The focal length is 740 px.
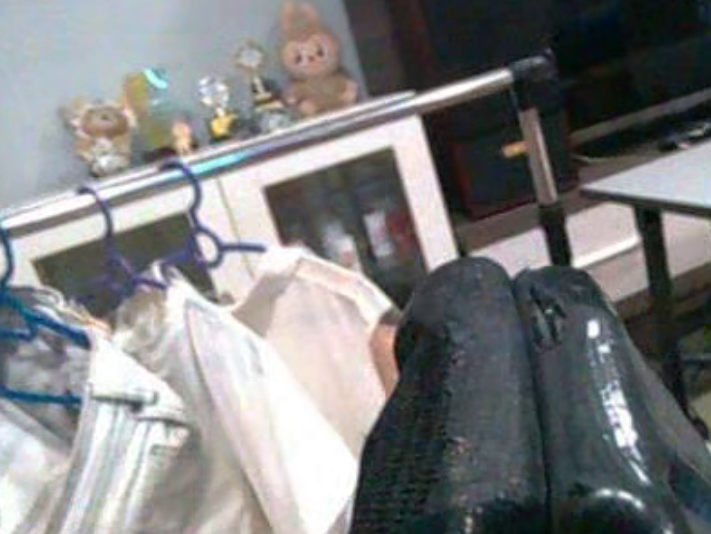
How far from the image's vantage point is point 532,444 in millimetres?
63

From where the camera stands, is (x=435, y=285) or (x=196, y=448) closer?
(x=435, y=285)

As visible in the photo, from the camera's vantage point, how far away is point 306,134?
2.426 ft

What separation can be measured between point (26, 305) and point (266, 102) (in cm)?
84.5

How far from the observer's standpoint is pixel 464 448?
6.2 centimetres

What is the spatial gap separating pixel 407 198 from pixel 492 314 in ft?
4.12

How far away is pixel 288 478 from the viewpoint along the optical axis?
62.1cm

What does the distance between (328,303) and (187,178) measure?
0.606 feet

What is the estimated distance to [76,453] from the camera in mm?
590

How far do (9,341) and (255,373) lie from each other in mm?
238

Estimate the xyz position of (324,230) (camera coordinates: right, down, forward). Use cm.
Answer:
(-5.2, -6.4, 130.5)

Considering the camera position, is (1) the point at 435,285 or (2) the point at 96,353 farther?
(2) the point at 96,353

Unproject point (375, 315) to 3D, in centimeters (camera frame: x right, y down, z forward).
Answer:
(1.8, 4.2, 63.9)

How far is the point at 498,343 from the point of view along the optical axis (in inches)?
2.82

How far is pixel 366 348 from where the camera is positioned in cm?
63.7

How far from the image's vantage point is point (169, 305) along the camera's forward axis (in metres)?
0.66

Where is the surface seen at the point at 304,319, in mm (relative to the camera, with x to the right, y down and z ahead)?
(-44, 46, 665)

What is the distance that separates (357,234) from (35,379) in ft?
2.30

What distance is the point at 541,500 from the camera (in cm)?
6.0

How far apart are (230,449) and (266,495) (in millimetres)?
50
